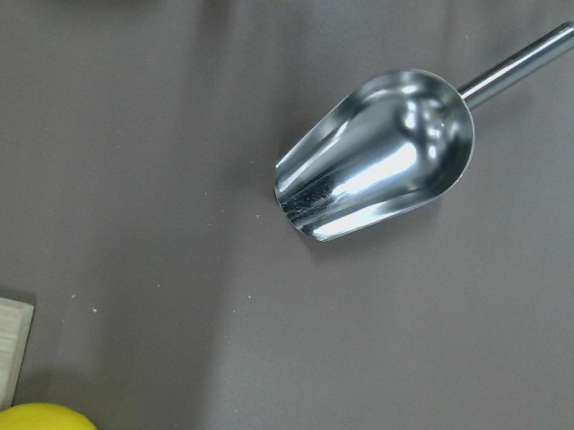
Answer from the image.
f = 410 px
**Question:** how far away is the spot at (207, 402) from the camera in this shot
(1) 7cm
(2) 68cm
(3) 32cm
(4) 15cm
**Answer:** (3)

**Question:** how far away is the spot at (35, 25) from the camera in this shot
(1) 3cm
(2) 33cm
(3) 15cm
(4) 7cm
**Answer:** (2)

**Question:** how far away is the spot at (65, 139) from the camera in this shot
(1) 17cm
(2) 32cm
**Answer:** (2)

**Question:** how far away is the spot at (81, 218) from the camera in this shot
(1) 68cm
(2) 32cm
**Answer:** (2)

**Question:** how far away is the spot at (211, 66) from the camera in this shot
(1) 279cm
(2) 33cm
(3) 67cm
(4) 137cm
**Answer:** (2)

**Question:** how far away is the spot at (410, 373) from the camera in this shot
(1) 32cm
(2) 22cm
**Answer:** (1)

**Question:** What's the depth of the spot at (148, 154) in this frame?
(1) 50cm
(2) 76cm
(3) 33cm
**Answer:** (3)

**Question:** Calculate the distance from the spot at (35, 25) to the spot at (211, 66).
(1) 26cm
(2) 49cm
(3) 90cm
(4) 14cm
**Answer:** (4)

